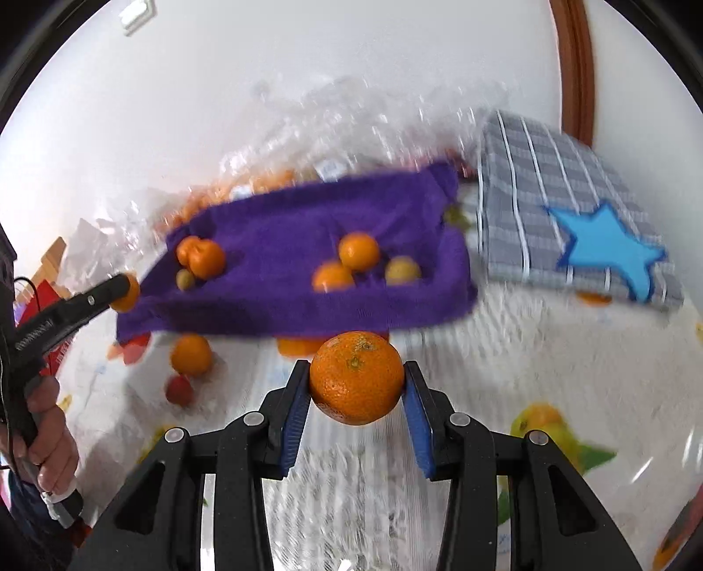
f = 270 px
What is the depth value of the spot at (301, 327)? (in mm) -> Somewhere near 186 millimetres.
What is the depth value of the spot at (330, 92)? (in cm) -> The spot at (330, 92) sits about 35.0 centimetres away.
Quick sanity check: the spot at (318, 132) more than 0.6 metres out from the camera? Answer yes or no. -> no
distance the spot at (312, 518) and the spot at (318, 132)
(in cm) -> I get 46.6 centimetres.
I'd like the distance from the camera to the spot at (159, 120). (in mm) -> Estimated at 354 millimetres.
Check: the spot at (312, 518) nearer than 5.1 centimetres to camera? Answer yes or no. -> no
